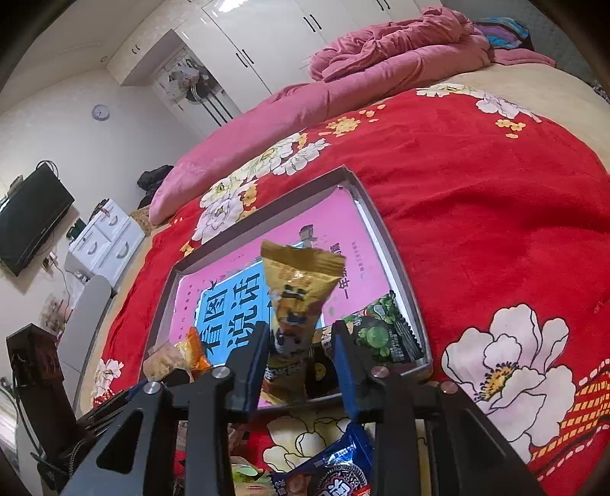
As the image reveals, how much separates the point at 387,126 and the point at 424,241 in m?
0.232

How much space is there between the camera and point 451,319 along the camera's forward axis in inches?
4.83

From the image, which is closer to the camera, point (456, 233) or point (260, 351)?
point (260, 351)

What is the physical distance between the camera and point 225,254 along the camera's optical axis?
1.056 feet

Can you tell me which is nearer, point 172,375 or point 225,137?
point 172,375

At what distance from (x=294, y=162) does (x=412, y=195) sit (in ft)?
0.725

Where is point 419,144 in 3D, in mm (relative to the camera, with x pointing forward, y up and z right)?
(229, 149, 142)

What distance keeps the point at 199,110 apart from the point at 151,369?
3.576m

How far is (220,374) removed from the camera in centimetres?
7.4

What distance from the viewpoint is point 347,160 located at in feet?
0.947

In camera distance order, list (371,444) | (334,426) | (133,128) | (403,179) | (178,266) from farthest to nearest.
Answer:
(133,128) > (178,266) > (403,179) > (334,426) > (371,444)

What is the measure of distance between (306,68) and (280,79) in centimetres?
30.5

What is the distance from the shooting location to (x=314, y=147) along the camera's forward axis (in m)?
0.374

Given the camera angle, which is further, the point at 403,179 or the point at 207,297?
the point at 207,297

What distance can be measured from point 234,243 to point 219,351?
0.508 feet

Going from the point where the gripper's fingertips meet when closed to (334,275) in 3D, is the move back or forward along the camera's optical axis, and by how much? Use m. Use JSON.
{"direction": "back", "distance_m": 0.032}

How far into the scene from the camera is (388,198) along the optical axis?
0.215m

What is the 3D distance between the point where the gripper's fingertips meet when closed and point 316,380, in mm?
33

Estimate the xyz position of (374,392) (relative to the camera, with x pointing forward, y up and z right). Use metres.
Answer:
(0.071, -0.044, 0.025)

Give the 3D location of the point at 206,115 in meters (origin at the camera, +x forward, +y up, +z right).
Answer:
(2.625, 2.166, -1.373)

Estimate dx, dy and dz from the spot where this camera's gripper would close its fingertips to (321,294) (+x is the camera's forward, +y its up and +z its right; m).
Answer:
(-0.033, 0.025, 0.007)

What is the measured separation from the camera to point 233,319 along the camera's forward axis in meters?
0.233

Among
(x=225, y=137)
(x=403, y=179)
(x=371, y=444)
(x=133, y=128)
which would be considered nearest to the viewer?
(x=371, y=444)

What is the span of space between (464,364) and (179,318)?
1.080 ft

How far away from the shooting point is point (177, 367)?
176 millimetres

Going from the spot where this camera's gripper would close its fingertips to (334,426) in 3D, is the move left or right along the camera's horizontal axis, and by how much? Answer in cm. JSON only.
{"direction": "right", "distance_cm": 1.9}

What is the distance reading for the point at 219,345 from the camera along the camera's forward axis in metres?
0.221
